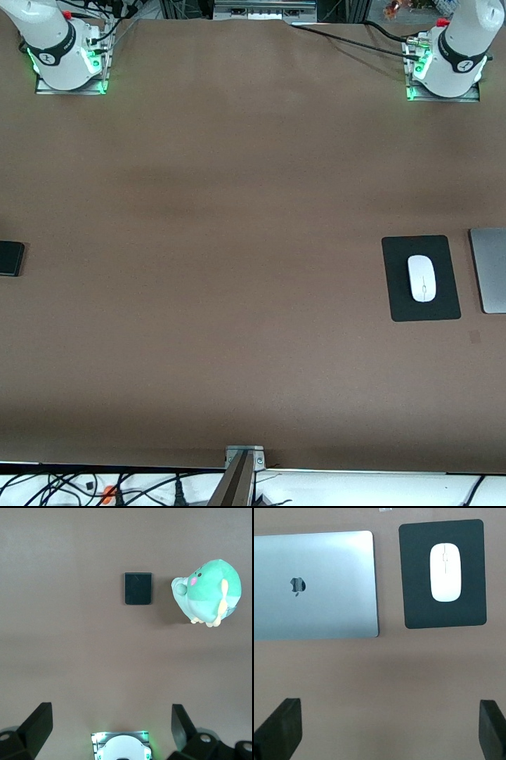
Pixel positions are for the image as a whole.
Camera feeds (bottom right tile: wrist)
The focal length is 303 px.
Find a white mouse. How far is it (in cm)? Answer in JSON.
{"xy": [446, 573], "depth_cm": 59.1}
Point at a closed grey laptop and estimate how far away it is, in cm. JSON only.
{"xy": [299, 585], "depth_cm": 59.8}
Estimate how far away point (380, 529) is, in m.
0.586
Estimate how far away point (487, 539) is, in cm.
58.1
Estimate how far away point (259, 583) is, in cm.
60.1
